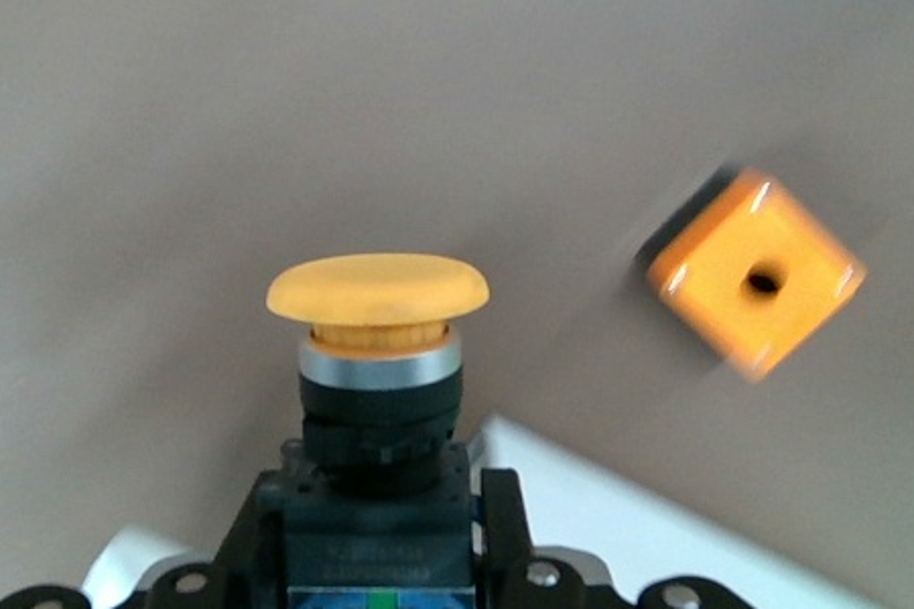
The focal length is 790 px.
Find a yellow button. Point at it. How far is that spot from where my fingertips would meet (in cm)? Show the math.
Where the fingertips would meet: at (385, 510), depth ≈ 16.4 cm
Yellow button: at (376, 287), depth ≈ 14.2 cm
Forward = object depth − fingertip depth = 14.2 − 16.4 = -2.2 cm
Right of the fingertips ≈ 0.0 cm
Down from the fingertips ≈ -4.8 cm
Total distance = √(forward² + right² + down²) = √((-2.2)² + 0.0² + (-4.8)²) = 5.3 cm
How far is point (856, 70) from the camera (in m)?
0.448
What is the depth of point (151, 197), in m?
0.470
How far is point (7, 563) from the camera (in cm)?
53.3
